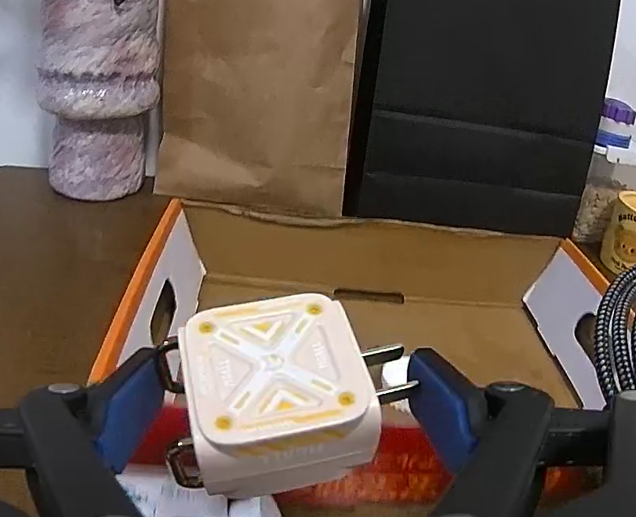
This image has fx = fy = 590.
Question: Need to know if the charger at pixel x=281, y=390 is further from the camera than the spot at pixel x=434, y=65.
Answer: nope

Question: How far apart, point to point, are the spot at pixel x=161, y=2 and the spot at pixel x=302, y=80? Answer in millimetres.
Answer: 182 millimetres

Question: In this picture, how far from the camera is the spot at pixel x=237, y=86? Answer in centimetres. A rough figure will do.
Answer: 59 centimetres

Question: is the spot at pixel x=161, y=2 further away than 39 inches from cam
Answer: nope

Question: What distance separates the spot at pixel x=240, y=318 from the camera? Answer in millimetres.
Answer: 139 millimetres

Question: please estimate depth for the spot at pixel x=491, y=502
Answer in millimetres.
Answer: 69 millimetres

